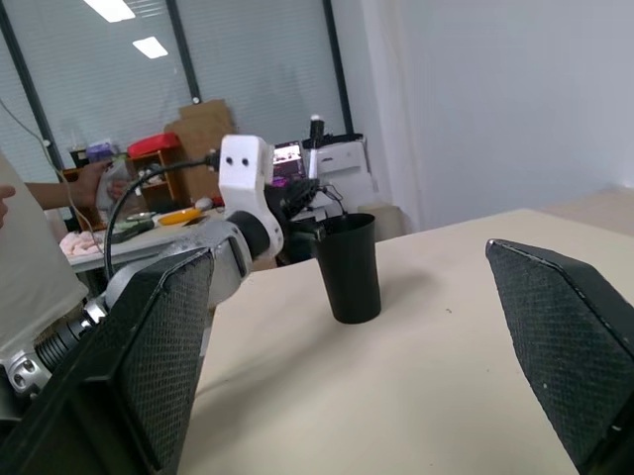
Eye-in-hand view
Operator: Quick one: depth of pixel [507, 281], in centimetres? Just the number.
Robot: 9.3
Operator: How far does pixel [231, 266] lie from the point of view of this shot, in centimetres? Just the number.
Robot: 32.4
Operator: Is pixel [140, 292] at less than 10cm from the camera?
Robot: Yep.
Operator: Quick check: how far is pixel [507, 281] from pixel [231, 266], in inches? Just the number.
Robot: 10.2
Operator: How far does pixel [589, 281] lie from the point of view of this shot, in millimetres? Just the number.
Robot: 69
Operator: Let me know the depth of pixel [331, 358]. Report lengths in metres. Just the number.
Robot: 0.387
